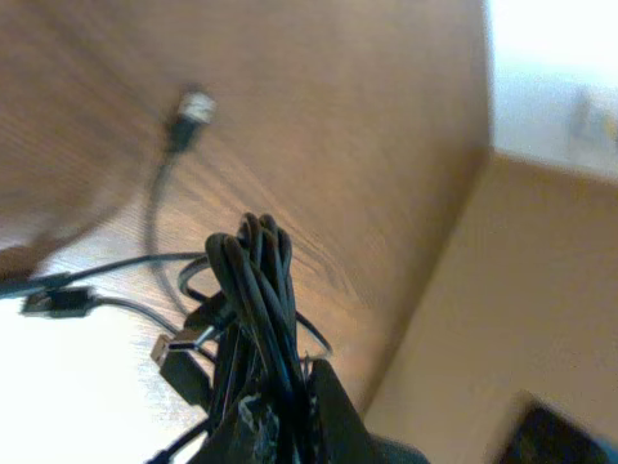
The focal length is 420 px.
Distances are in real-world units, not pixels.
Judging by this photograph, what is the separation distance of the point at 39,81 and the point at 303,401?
0.538 ft

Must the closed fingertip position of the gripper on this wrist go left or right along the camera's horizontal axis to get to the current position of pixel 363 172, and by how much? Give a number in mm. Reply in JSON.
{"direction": "right", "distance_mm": 58}

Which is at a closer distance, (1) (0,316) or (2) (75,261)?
(1) (0,316)

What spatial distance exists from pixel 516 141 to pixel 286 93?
26.40 inches

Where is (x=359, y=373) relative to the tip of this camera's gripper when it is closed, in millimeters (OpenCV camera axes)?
(83, 189, 567)

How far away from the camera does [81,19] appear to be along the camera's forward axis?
16.9cm

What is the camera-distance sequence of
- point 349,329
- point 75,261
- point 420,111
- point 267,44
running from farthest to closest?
point 349,329, point 420,111, point 267,44, point 75,261

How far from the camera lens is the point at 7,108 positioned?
0.159 metres

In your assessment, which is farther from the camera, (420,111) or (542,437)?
(420,111)

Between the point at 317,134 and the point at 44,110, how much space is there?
20.5 centimetres

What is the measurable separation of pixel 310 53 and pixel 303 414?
0.875 feet

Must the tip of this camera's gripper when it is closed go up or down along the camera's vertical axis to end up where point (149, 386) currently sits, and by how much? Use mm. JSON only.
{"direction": "down", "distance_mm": 70}

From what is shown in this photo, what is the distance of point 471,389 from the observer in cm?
74.2

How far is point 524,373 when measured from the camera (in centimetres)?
71.9

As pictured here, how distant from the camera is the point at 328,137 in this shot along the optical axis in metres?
0.350

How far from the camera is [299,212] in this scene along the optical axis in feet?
1.164

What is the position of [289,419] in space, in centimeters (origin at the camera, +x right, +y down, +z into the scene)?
(-0.4, 3.6, 8.0)

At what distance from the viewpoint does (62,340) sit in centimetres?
21.3

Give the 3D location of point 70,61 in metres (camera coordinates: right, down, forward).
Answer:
(-0.099, -0.071, 0.171)

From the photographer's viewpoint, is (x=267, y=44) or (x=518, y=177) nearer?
(x=267, y=44)

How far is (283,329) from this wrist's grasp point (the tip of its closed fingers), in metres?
0.013

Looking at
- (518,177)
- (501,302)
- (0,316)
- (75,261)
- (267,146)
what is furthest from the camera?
(518,177)

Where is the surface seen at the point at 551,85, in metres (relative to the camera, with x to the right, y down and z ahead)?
(0.364, -0.219, 0.627)

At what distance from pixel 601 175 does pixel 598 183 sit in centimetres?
1.8

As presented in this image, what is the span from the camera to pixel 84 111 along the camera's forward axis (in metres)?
0.183

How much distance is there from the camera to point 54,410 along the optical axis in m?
0.224

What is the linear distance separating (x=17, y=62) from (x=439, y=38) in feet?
1.400
